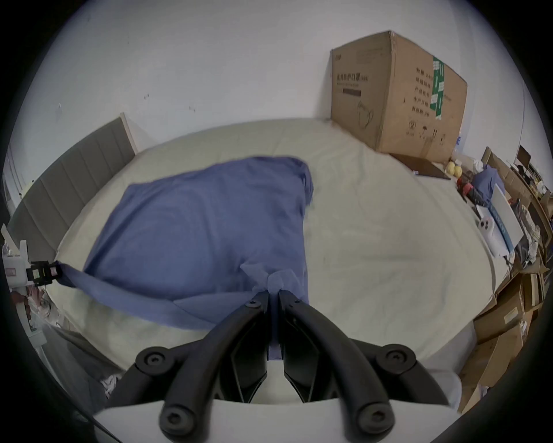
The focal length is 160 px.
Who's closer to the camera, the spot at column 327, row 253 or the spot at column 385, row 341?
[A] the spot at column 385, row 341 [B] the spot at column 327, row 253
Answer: A
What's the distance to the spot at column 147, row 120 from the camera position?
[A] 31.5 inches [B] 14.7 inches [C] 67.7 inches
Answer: A
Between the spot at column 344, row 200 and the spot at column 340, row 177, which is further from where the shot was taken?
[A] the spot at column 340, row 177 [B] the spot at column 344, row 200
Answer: A
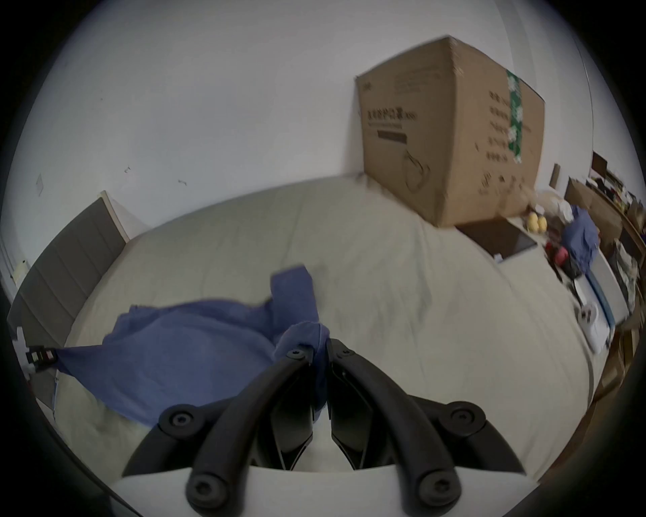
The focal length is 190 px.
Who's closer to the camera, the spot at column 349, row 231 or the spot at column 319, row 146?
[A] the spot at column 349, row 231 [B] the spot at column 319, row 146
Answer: A
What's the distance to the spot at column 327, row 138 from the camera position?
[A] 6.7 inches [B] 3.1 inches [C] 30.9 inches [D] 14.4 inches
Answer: C
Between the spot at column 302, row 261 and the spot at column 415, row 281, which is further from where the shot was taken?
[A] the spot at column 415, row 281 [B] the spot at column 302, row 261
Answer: B
